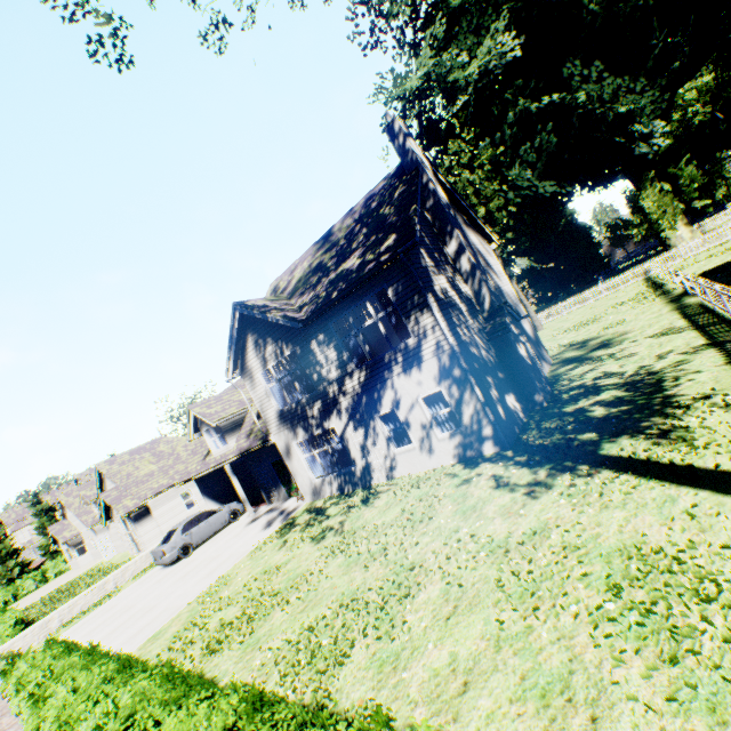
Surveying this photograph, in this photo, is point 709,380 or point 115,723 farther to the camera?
point 709,380

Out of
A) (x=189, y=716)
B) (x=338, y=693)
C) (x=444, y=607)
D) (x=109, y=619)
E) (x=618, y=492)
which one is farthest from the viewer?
(x=109, y=619)

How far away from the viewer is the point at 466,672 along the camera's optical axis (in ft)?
15.7

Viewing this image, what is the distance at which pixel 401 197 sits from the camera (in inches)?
526

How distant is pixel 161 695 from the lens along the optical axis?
4.73 meters

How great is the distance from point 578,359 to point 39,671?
66.9 feet

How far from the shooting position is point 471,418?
11.6 m

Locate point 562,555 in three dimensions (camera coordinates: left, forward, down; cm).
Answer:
(-312, 578, 301)

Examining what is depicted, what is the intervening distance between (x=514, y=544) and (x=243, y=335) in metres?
13.5

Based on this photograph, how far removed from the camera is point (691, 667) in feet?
11.8

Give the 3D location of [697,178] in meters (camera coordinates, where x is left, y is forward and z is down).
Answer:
(-47.43, 52.25, -26.70)

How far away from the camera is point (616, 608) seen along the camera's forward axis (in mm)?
4578

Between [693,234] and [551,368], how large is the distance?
29210 mm

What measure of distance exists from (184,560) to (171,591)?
421 cm

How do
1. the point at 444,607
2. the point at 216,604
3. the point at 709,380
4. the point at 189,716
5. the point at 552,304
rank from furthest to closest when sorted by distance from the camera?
the point at 552,304 > the point at 216,604 > the point at 709,380 > the point at 444,607 > the point at 189,716

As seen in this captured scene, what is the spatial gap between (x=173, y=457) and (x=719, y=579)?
34764 mm

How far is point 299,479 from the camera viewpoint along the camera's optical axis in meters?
17.0

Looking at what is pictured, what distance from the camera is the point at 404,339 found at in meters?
12.5

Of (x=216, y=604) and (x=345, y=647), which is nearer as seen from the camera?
(x=345, y=647)

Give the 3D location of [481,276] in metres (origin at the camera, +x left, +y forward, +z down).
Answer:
(-4.38, 13.82, -3.35)

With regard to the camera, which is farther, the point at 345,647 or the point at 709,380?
the point at 709,380

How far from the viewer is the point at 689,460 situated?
651 cm

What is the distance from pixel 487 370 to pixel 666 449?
18.1 feet
